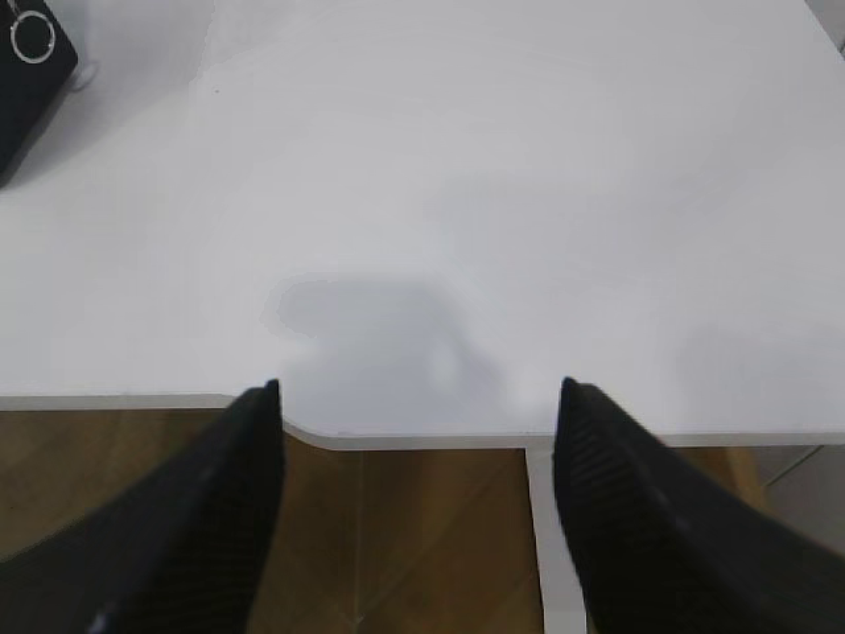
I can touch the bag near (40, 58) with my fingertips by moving 23.5 centimetres to the left, 3.7 centimetres up and 34.8 centimetres forward.
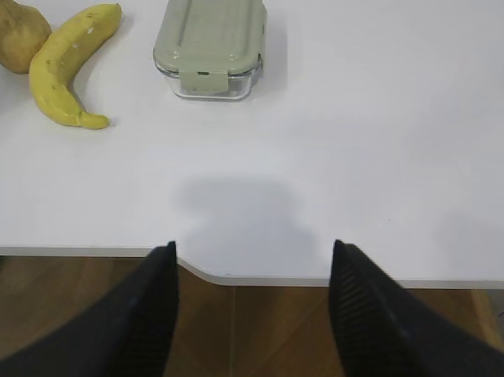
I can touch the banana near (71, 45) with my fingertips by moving 18.5 centimetres to the left, 2.7 centimetres up and 36.7 centimetres forward.
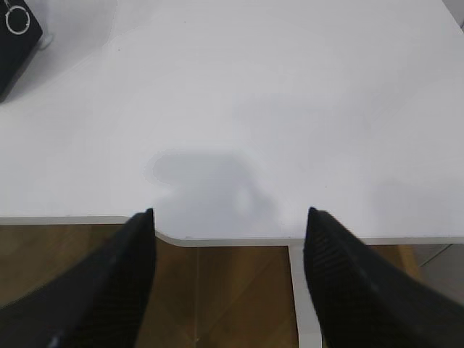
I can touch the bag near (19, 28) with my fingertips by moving 23.6 centimetres to the left, 4.1 centimetres up and 34.7 centimetres forward.
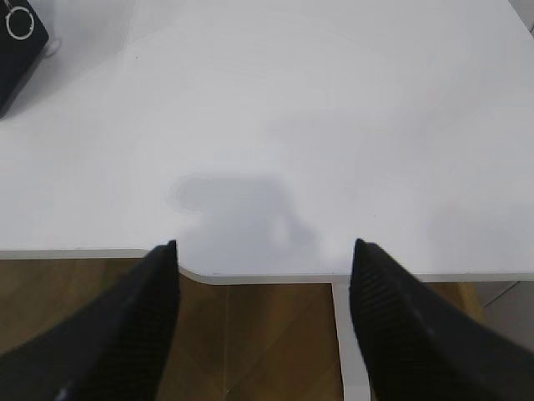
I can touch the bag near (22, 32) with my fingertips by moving 23.5 centimetres to the left, 4.1 centimetres up and 34.5 centimetres forward.
